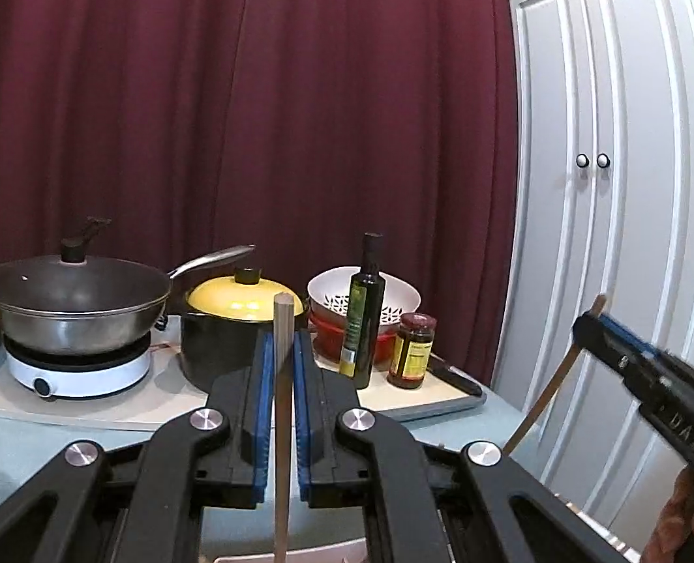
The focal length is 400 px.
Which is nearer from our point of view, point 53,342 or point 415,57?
point 53,342

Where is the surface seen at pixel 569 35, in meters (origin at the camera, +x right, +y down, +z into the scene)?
(0.655, -0.646, 0.835)

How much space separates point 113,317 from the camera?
1.492 feet

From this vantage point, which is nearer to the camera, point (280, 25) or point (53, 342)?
point (53, 342)

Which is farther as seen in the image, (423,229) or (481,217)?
(423,229)

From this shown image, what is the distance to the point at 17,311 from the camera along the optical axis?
1.218 ft

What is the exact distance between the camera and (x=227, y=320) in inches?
22.08

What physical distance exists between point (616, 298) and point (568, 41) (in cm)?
68.7

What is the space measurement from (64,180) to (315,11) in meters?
0.721

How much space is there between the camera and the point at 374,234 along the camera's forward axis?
2.094 ft

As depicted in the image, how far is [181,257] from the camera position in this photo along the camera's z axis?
913 mm

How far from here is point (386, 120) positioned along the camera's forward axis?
37.51 inches

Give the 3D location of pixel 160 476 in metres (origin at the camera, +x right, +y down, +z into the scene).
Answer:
(-0.031, 0.036, 0.060)

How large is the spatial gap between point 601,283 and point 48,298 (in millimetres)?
1094

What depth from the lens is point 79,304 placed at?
422 mm

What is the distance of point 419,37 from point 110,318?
3.238ft

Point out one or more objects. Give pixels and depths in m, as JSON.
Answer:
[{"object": "yellow lid", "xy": [237, 297], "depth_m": 0.587}]

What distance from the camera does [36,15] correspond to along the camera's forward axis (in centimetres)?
54.6
